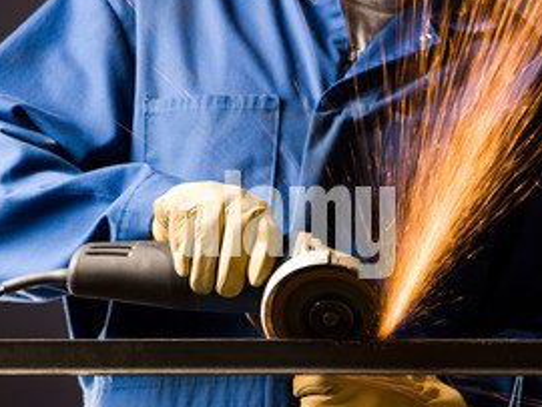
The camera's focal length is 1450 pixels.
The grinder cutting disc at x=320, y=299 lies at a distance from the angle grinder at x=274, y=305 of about 0.04 m.
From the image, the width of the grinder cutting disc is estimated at 0.10 m.
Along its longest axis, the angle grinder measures 0.27 m.
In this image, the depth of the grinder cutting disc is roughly 1.21 m.
